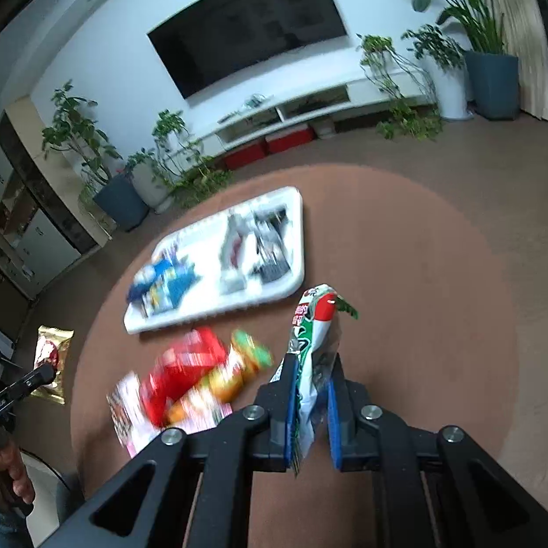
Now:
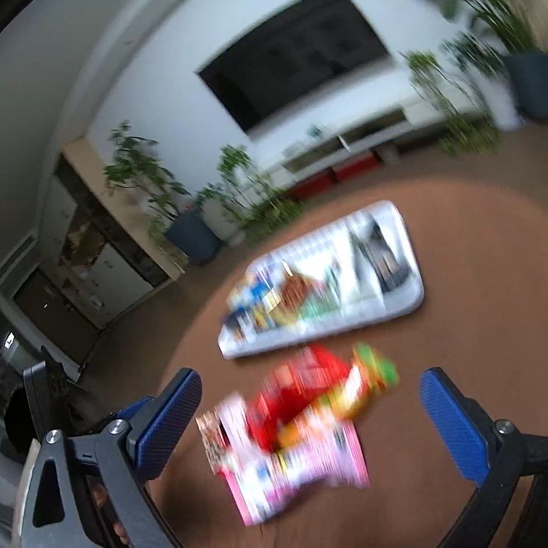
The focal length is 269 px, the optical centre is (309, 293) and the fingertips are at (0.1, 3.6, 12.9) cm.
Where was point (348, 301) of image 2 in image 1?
[231, 285]
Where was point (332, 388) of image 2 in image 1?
[213, 369]
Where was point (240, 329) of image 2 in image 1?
[144, 305]
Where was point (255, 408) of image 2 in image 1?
[146, 386]
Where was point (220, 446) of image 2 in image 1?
[125, 421]
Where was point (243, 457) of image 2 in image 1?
[140, 432]
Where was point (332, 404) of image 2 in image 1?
[211, 385]
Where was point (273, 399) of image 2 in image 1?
[160, 378]
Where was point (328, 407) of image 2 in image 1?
[207, 387]
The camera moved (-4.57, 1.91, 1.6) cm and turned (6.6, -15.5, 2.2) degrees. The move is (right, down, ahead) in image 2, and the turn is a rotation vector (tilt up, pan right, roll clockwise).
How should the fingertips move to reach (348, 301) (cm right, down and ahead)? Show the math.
Match in image 1: (231, 285)
Lens distortion: small
With the camera's turn undone = (231, 285) rotated by (-6.6, 15.5, -2.2) degrees = (306, 317)
Disparity in x = 306 - 348 = -42 px
Pixels from centre = 306 - 309 = -3 px
Depth = (focal length · move right - pixels from centre · move ahead) / disparity = (269 · (-4.57) - (-3) · 1.6) / (-42) = (-1229.33 - (-4.8)) / (-42) = -1224.53 / (-42) = 29.2 cm
Right of the camera = (x - centre x) · depth / focal length = (348 - 309) · 29.2 / 269 = 4.2 cm
Down from the camera = (y - centre y) · depth / focal length = (301 - 293) · 29.2 / 269 = 0.9 cm
From the fingertips = (right, down, depth) - fingertips = (4.2, 0.9, 29.2) - (0.1, 3.6, 12.9) = (4.1, -2.7, 16.3) cm
Between the fingers? no
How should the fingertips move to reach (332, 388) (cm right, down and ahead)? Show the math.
Match in image 1: (213, 369)
Lens distortion: too large to triangulate
Depth ≈ 22.6 cm
Right of the camera ≈ 2.0 cm
Down from the camera ≈ 8.4 cm
From the fingertips = (right, down, depth) - fingertips = (2.0, 8.4, 22.6) - (0.1, 3.6, 12.9) = (1.9, 4.8, 9.7) cm
Between the fingers? no
